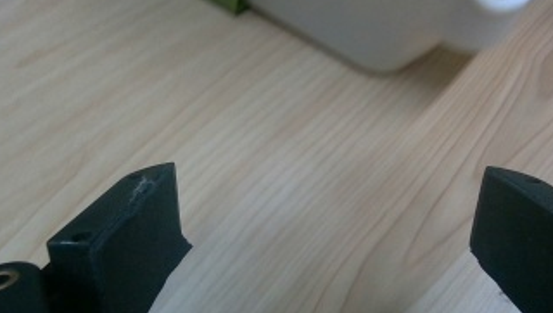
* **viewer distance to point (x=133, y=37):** 223 millimeters.
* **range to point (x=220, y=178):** 163 millimeters.
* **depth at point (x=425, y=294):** 127 millimeters.
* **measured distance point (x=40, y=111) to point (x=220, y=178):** 107 millimeters.
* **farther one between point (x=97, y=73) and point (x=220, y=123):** Point (x=97, y=73).
